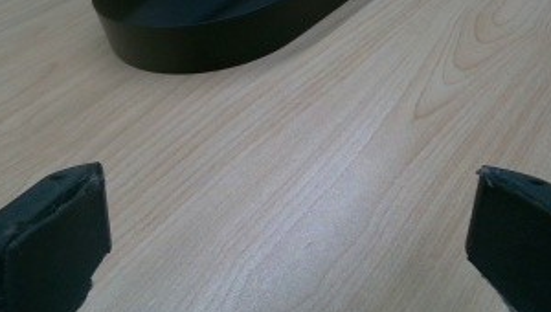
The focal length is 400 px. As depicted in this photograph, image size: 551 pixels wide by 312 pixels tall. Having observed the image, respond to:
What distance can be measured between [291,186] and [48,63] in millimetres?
204

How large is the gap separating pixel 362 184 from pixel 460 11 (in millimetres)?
153

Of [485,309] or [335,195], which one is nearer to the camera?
[485,309]

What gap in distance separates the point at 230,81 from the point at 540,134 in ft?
0.49

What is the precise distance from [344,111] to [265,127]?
40 mm

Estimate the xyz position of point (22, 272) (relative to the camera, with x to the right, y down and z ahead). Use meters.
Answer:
(-0.041, 0.019, 0.061)

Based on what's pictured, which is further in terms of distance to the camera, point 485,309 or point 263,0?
point 263,0

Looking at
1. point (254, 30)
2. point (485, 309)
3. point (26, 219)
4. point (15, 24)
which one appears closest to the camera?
point (26, 219)

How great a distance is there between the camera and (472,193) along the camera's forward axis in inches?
6.22

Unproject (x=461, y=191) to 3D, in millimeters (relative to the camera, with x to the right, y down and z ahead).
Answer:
(72, 14, 159)

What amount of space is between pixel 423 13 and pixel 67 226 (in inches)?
9.74

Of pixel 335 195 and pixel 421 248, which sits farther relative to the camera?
pixel 335 195

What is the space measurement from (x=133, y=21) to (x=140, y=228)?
0.18m

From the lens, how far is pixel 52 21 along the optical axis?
1.021ft

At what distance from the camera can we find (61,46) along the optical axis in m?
0.28

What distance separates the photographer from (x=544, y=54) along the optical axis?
0.702ft

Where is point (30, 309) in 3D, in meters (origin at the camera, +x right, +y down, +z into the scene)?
(-0.041, 0.025, 0.063)

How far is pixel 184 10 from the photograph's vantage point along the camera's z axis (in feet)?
0.95

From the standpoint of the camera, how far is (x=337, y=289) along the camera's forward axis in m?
0.14

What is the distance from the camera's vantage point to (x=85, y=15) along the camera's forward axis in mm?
311

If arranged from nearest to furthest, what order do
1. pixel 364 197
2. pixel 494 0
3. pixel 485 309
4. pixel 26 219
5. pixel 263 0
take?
pixel 26 219
pixel 485 309
pixel 364 197
pixel 494 0
pixel 263 0

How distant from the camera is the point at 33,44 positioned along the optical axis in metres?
0.29

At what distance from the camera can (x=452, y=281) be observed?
0.14 metres
